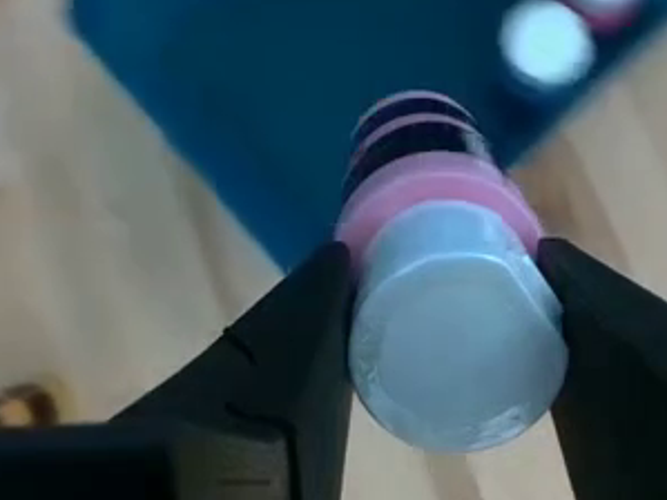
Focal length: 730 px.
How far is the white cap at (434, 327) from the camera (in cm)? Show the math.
Real span ≈ 2.4 cm
Edges: (353, 327), (558, 327)
Span in pixels = 558 − 353 = 205 px
Depth = focal length × real span / span in pixels = 730 × 2.4 / 205 = 8.5 cm
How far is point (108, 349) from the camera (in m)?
0.36
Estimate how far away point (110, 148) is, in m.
0.37
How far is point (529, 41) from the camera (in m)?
0.24
